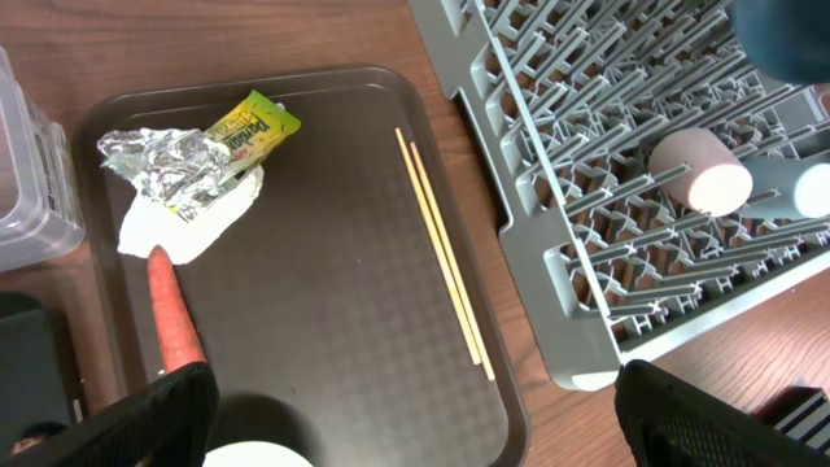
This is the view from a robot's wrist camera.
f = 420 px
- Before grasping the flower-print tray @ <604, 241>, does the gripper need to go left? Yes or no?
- I can't tell, because I don't see any flower-print tray.
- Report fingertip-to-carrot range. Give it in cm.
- The carrot is 28.2 centimeters away.
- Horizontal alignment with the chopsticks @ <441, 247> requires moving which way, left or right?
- My answer: right.
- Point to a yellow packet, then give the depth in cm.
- <253, 125>, 36.3 centimeters
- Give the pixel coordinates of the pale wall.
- I can't answer that: there isn't a pale wall in the photo.
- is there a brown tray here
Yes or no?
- yes
